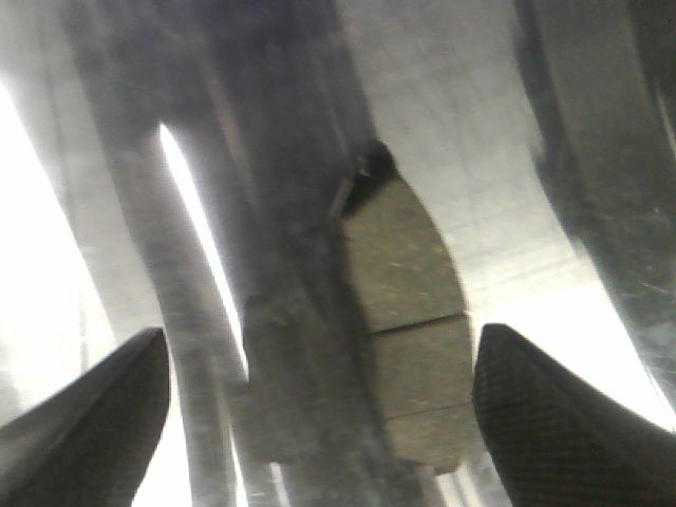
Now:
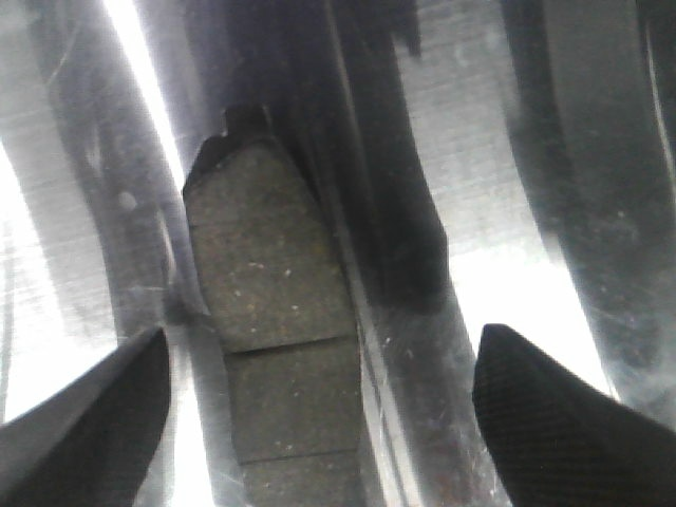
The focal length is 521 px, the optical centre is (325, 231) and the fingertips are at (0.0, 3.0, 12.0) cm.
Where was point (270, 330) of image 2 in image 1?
[405, 312]
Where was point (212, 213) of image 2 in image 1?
[363, 229]
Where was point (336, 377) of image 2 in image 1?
[454, 345]
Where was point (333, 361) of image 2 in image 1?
[451, 333]
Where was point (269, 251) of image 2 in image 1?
[403, 253]
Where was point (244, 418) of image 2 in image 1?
[387, 382]
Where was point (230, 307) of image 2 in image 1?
[376, 297]
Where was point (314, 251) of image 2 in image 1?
[434, 251]
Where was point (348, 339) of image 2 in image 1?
[462, 316]
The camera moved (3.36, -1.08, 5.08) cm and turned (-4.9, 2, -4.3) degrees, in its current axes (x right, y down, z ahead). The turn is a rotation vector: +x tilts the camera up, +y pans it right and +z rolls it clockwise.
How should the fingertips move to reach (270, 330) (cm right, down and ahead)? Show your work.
Same point in image 1: (405, 312)
Lens distortion: small
Corrected for the turn = (405, 312) rotated by (4.9, -2, 4.3) degrees = (381, 272)
Shift in x = 381 - 270 = 111 px
Pixels from centre = 381 - 325 = 56 px
Depth = (focal length * move right - pixels from centre * move ahead) / shift = (521 * 3.36 - 56 * 5.08) / 111 = (1750.56 - 284.48) / 111 = 1466.08 / 111 = 13.2 cm
Right of the camera = (x - centre x) * depth / focal length = (270 - 325) * 13.2 / 521 = -1.4 cm
Down from the camera = (y - centre y) * depth / focal length = (330 - 231) * 13.2 / 521 = 2.5 cm
Offset = (right, down, depth) - fingertips = (-1.4, 2.5, 13.2) - (0.0, 3.0, 12.0) = (-1.4, -0.5, 1.2) cm
Would closing now pinch that exact spot? maybe
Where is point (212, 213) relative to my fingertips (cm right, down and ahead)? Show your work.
Same point in image 1: (363, 229)
Lens distortion: small
Corrected for the turn = (363, 229) rotated by (4.9, -2, 4.3) degrees = (347, 187)
Shift in x = 347 - 212 = 135 px
Pixels from centre = 347 - 325 = 22 px
Depth = (focal length * move right - pixels from centre * move ahead) / shift = (521 * 3.36 - 22 * 5.08) / 135 = (1750.56 - 111.76) / 135 = 1638.8 / 135 = 12.1 cm
Right of the camera = (x - centre x) * depth / focal length = (212 - 325) * 12.1 / 521 = -2.6 cm
Down from the camera = (y - centre y) * depth / focal length = (213 - 231) * 12.1 / 521 = -0.4 cm
Offset = (right, down, depth) - fingertips = (-2.6, -0.4, 12.1) - (0.0, 3.0, 12.0) = (-2.6, -3.4, 0.1) cm
Would closing now pinch that exact spot? no
